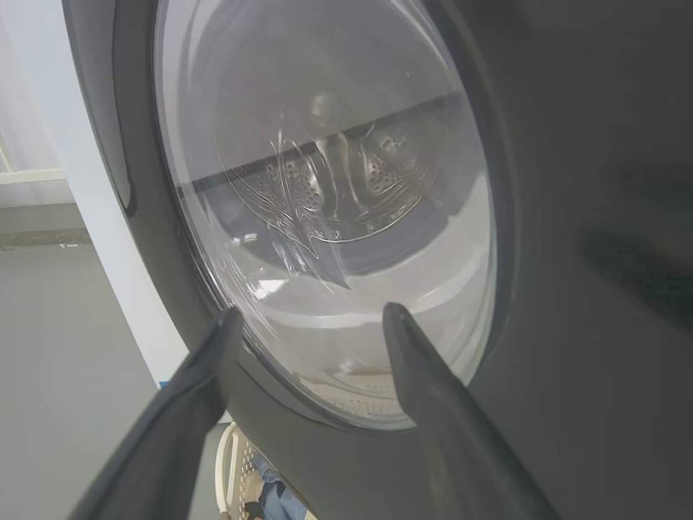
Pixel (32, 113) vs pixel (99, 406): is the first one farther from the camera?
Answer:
yes
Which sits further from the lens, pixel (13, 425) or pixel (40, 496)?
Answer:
pixel (13, 425)
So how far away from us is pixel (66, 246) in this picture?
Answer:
around 114.5 centimetres
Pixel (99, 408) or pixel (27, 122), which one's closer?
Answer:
pixel (99, 408)
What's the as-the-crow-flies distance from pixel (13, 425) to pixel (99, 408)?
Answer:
around 15.8 centimetres
